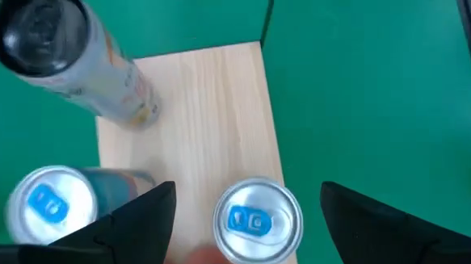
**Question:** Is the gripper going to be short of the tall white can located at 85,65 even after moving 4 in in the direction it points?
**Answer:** No

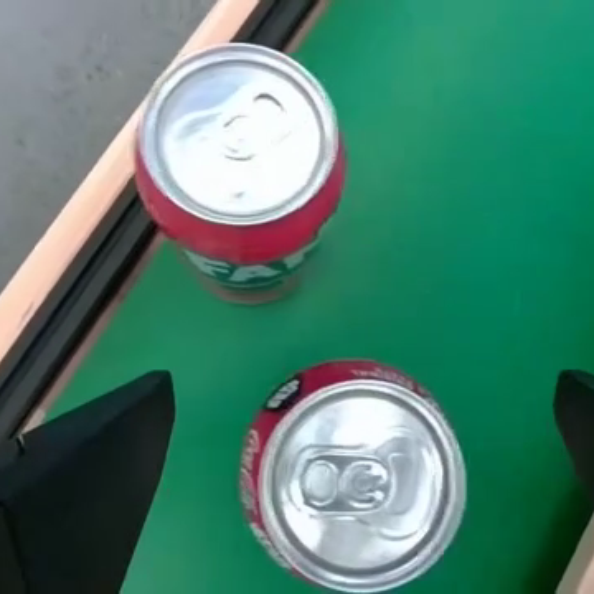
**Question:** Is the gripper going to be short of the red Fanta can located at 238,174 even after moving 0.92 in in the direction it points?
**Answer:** Yes

